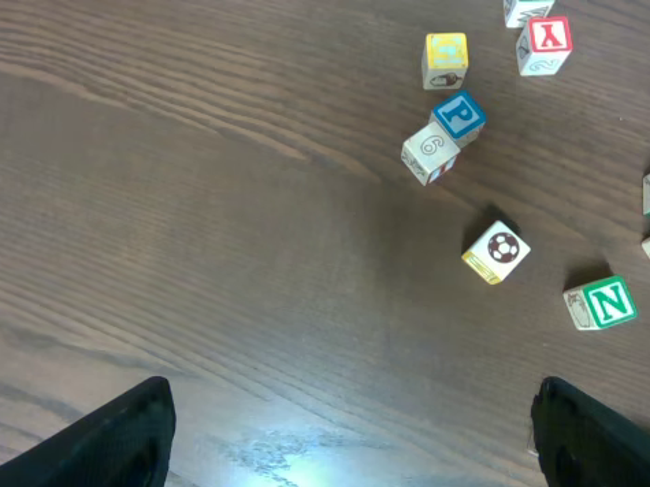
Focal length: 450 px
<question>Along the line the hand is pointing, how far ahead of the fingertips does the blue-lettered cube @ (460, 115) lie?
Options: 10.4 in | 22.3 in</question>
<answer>10.4 in</answer>
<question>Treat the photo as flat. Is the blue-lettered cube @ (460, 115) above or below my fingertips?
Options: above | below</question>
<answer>above</answer>
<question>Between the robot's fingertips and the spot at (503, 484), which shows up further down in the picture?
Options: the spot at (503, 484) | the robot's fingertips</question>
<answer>the spot at (503, 484)</answer>
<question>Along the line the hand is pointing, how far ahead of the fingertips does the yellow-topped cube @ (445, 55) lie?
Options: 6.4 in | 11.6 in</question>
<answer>11.6 in</answer>
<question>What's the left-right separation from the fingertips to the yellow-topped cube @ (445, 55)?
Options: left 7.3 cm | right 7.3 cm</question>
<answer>right 7.3 cm</answer>
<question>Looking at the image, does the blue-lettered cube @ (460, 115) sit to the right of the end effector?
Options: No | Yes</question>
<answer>Yes</answer>
